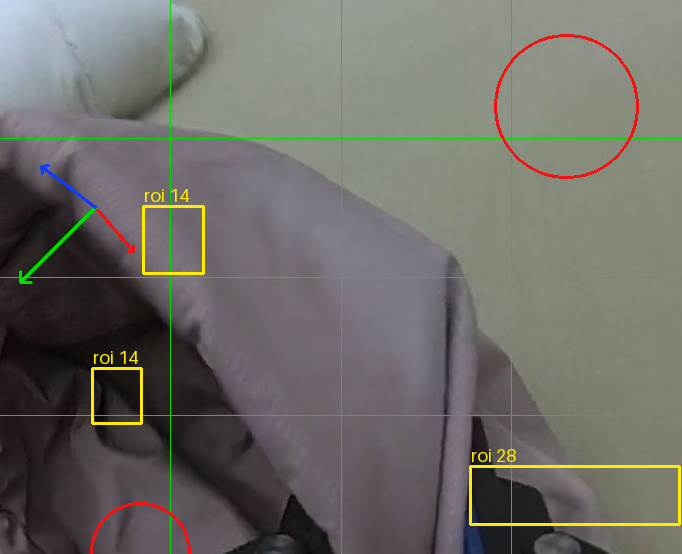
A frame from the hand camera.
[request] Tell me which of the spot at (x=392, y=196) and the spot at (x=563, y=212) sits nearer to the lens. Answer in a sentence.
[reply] The nearer one is the spot at (x=563, y=212).
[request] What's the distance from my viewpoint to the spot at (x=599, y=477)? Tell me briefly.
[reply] Maybe 199 millimeters.
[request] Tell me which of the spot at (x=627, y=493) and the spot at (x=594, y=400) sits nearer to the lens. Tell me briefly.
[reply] The spot at (x=627, y=493), I think.
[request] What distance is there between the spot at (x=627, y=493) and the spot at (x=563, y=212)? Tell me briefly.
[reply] Just about 147 millimeters.
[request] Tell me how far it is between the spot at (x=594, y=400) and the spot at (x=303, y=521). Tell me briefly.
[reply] Close to 165 millimeters.
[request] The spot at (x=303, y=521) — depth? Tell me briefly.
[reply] Looks like 93 millimeters.
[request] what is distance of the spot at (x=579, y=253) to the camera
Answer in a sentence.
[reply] It's about 267 millimeters away.
